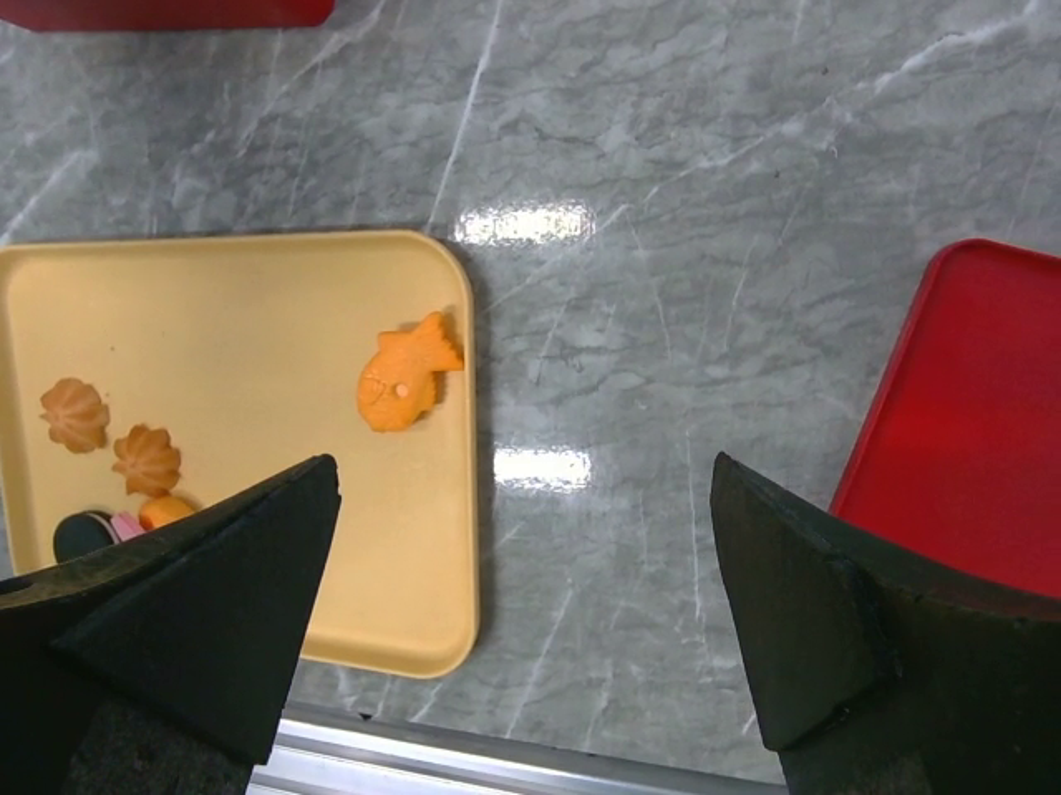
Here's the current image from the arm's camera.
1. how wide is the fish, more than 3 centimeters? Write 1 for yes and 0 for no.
1
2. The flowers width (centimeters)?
4.0 centimeters
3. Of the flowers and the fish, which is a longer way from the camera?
the flowers
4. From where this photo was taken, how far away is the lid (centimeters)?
25.5 centimeters
